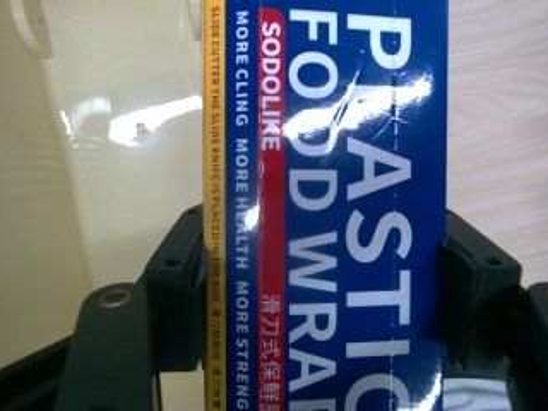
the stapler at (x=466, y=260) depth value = No stapler in this image.
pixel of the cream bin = (x=112, y=146)
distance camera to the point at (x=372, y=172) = 0.083m.
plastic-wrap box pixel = (x=326, y=197)
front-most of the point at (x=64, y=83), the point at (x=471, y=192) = The point at (x=64, y=83).
